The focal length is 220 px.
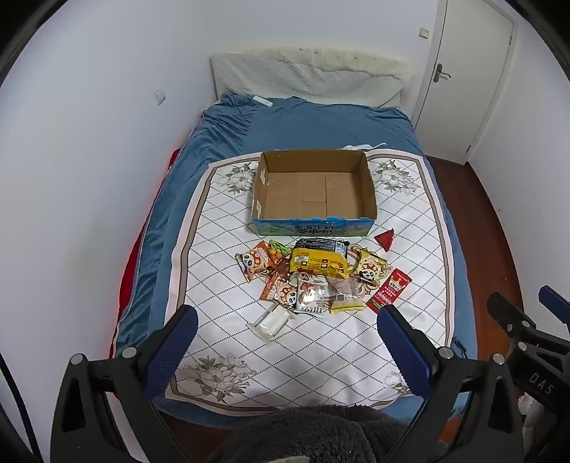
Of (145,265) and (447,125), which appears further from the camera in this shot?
(447,125)

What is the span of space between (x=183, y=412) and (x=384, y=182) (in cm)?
96.3

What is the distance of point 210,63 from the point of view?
1.018 meters

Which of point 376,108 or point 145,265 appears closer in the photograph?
point 145,265

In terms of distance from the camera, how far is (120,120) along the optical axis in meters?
0.539

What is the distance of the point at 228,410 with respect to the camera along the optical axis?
43.3 centimetres

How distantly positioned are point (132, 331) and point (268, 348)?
54.5 cm

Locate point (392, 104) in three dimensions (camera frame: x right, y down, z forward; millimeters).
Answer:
(803, -1047, 1287)

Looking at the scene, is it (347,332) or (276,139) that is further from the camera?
(276,139)

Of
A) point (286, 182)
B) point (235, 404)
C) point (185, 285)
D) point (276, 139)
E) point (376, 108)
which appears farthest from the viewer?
point (376, 108)

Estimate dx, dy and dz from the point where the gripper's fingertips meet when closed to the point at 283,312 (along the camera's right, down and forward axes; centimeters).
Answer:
(-0.9, 14.3, 40.2)

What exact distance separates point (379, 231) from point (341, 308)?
0.252 m

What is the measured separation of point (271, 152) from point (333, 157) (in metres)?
0.203

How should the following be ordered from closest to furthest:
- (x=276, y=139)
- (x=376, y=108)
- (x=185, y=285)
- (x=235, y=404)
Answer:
(x=235, y=404) < (x=185, y=285) < (x=276, y=139) < (x=376, y=108)

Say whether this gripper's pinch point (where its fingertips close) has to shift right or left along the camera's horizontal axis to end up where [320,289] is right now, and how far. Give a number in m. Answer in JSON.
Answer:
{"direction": "right", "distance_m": 0.089}

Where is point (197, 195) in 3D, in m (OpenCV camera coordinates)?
(-0.299, -0.153, 0.679)

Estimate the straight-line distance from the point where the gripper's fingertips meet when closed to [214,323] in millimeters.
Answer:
441

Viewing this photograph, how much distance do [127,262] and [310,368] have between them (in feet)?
2.602

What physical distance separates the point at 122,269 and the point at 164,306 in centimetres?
37.6

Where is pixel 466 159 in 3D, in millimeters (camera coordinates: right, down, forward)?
(1865, -854, 1581)

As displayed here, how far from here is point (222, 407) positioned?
1.417 feet

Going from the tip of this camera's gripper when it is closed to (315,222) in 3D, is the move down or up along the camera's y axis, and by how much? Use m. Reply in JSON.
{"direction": "up", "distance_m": 0.083}

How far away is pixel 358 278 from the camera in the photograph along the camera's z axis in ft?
1.892

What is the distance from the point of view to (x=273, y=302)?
1.807ft

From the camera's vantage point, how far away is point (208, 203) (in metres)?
0.670

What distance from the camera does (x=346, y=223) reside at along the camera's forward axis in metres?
0.549

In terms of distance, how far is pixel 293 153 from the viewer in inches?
26.46
